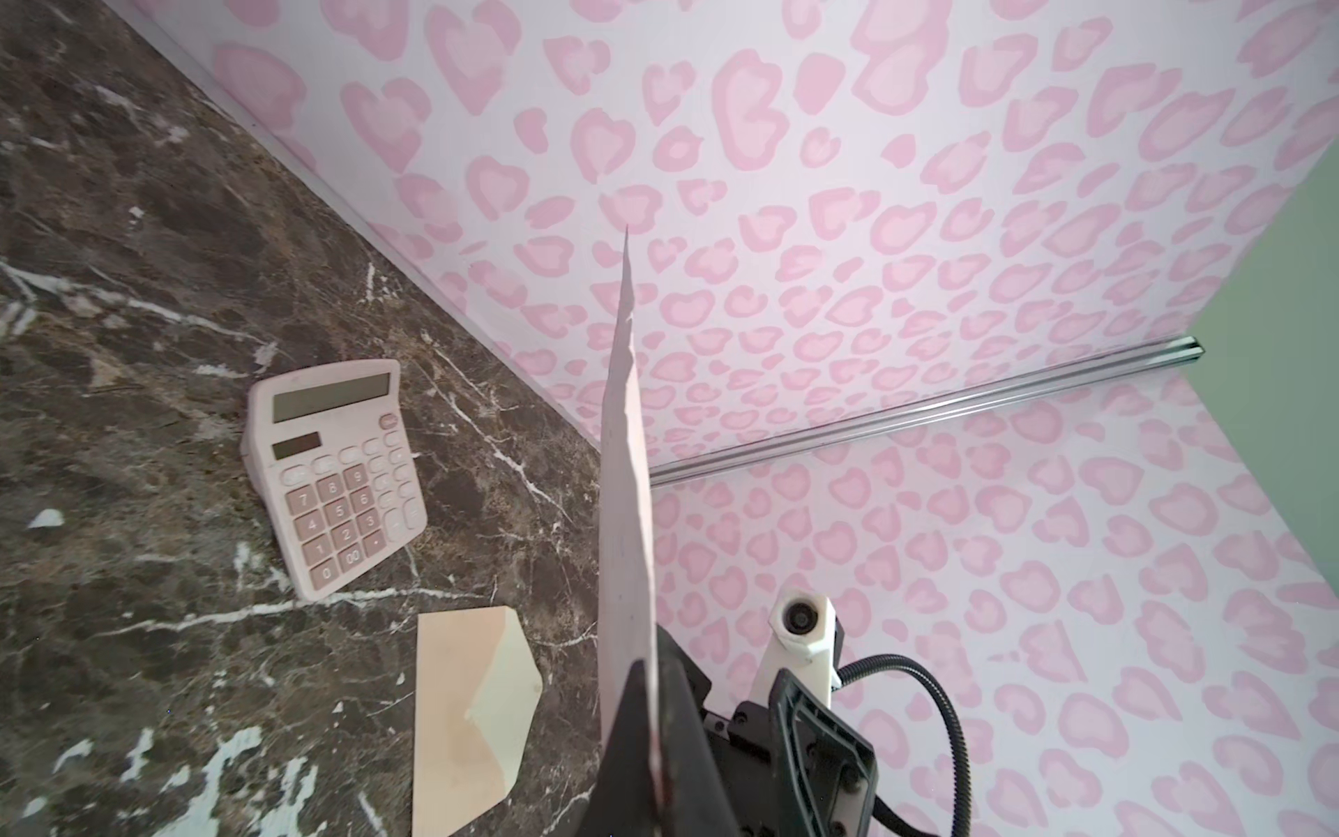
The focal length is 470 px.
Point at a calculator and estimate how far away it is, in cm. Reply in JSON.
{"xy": [328, 457], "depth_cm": 33.5}
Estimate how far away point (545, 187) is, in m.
0.465
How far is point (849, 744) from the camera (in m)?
0.207
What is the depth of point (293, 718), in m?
0.300
